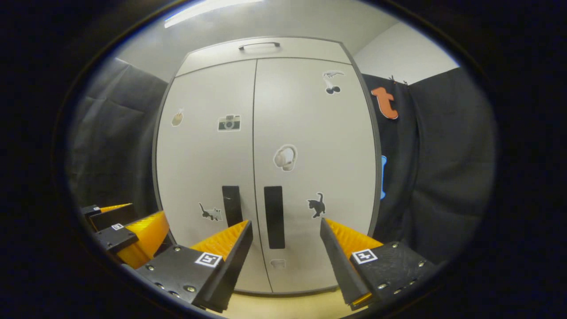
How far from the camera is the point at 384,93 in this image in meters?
0.555

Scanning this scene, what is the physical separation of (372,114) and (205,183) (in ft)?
1.118

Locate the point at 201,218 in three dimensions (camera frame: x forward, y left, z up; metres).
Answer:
(0.218, 0.158, -0.118)

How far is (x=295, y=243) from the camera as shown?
0.221 metres

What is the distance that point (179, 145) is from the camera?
21.8 centimetres

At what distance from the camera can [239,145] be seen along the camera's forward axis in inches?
8.73

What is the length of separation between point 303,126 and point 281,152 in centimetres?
6.1

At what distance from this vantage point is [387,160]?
54.0 centimetres

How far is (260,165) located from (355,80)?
0.279 m

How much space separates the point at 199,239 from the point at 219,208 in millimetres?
111

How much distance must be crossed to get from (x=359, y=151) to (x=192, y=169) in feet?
0.977

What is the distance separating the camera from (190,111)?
22.1cm

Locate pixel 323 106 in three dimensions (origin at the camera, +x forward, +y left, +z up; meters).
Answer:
(0.226, -0.068, 0.112)

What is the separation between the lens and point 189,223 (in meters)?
0.216

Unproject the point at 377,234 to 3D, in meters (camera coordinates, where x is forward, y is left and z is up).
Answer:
(0.550, -0.494, -0.429)

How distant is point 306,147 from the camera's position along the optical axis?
0.223 meters

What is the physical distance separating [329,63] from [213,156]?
329mm

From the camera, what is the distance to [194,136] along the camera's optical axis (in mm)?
220
